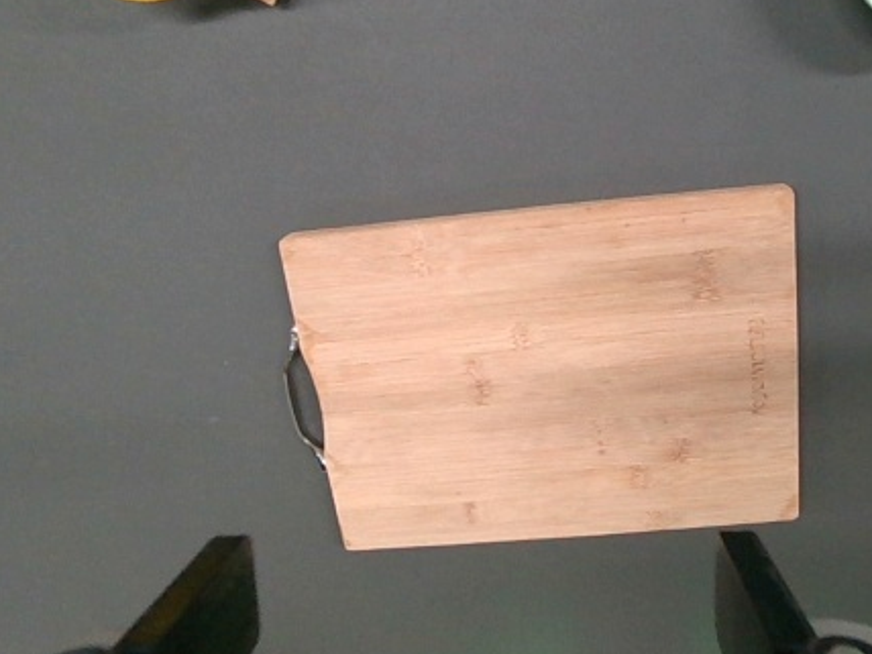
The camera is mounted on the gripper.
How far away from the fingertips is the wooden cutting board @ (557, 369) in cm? 36.8
